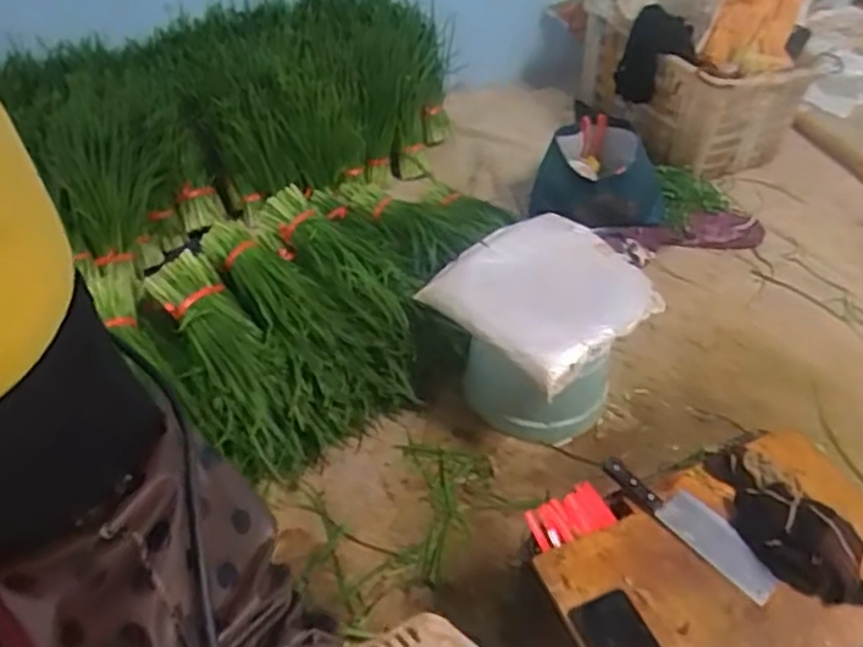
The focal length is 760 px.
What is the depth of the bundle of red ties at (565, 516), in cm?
104.7
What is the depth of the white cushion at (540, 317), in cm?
136.2
